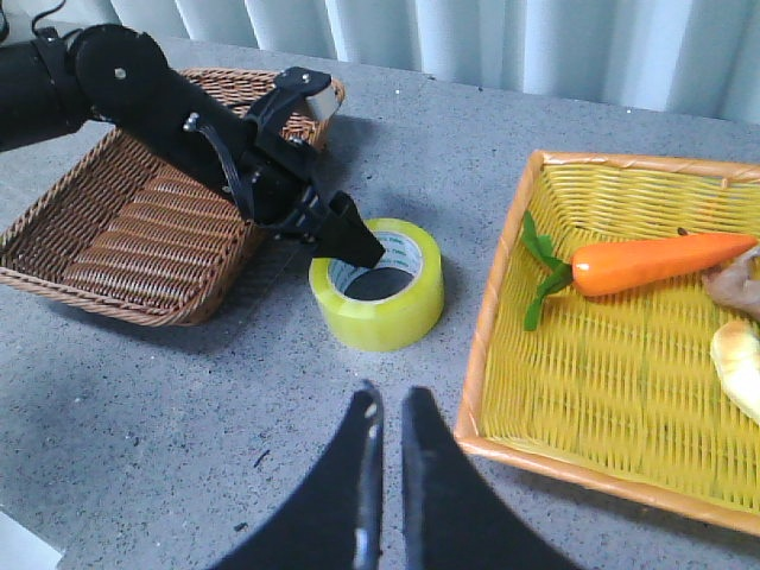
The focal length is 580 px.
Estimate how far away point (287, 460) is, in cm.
43.1
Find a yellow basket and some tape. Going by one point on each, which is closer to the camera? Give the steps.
Yellow basket: at (606, 400), depth ≈ 41.2 cm
Tape: at (388, 323), depth ≈ 45.6 cm
Depths: 41.2 < 45.6
Answer: yellow basket
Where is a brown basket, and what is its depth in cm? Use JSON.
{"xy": [131, 242], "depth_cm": 59.4}
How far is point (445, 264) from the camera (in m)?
0.532
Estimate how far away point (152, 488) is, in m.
0.433
